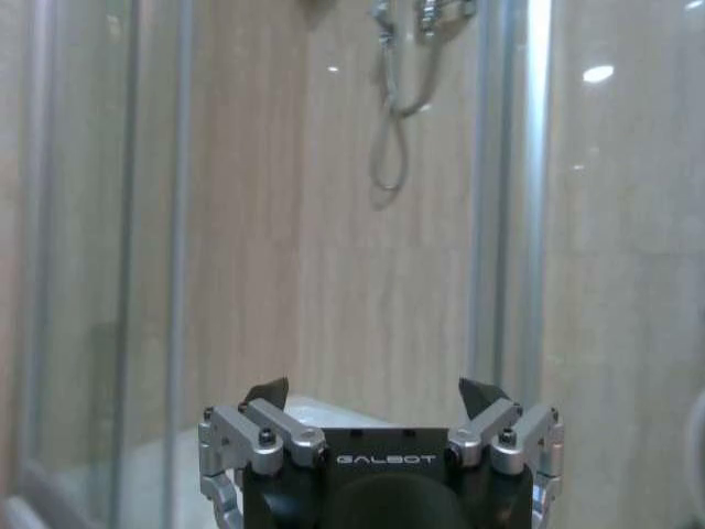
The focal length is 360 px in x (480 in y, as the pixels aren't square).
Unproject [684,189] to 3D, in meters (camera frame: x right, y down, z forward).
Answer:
(0.703, -0.134, 0.762)

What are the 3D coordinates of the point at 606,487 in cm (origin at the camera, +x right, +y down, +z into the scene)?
(56.6, 36.7, 80.5)

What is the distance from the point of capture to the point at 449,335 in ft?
3.33

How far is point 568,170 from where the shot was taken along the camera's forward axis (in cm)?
88.0

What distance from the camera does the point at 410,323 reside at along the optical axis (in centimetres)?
108.2

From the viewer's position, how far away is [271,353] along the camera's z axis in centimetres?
122.5

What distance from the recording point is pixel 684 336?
0.75 meters

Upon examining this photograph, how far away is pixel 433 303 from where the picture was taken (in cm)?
104.8

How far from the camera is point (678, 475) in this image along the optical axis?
2.432 feet

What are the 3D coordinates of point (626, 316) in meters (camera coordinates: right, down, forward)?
(0.609, 0.076, 0.802)

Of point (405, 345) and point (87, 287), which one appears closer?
point (87, 287)

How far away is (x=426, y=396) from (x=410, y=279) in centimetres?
26.2

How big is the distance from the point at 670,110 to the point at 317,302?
40.33 inches

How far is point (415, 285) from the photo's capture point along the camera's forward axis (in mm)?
1081

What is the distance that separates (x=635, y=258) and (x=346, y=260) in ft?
2.57

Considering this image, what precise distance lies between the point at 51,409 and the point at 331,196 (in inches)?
34.05

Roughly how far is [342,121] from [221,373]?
2.425ft

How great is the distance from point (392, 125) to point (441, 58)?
20.4 cm

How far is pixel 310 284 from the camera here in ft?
4.25

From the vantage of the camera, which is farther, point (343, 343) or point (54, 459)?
point (343, 343)

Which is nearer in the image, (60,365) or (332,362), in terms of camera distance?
(60,365)
